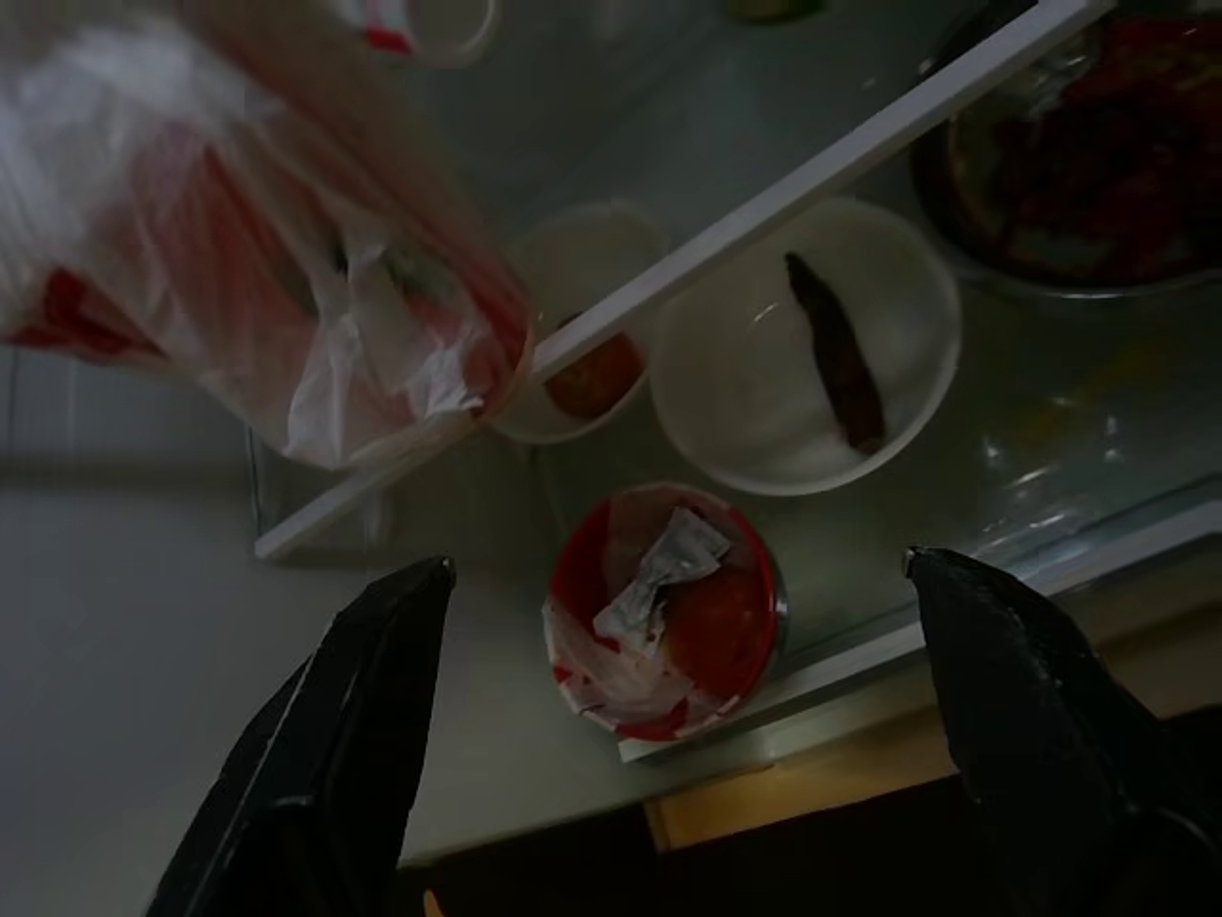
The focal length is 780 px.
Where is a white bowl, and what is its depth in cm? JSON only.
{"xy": [802, 354], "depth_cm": 42.0}
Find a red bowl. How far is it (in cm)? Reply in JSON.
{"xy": [669, 608], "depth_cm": 40.7}
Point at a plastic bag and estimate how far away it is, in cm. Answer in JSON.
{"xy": [270, 247], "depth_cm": 20.6}
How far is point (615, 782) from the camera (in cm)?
42.8
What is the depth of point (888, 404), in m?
0.39
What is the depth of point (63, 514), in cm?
25.3
